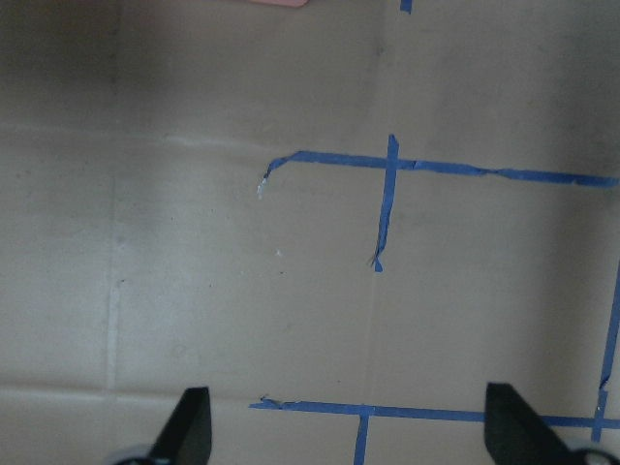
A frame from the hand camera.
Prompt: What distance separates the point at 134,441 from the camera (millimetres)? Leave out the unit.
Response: 438

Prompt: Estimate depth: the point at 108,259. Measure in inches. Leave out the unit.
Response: 16.5

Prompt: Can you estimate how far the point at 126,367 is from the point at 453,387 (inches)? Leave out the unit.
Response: 12.5

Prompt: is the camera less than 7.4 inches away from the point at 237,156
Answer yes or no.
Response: No.

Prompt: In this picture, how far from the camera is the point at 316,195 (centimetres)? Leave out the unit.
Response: 42.0

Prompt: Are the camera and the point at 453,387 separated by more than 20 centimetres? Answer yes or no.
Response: Yes.

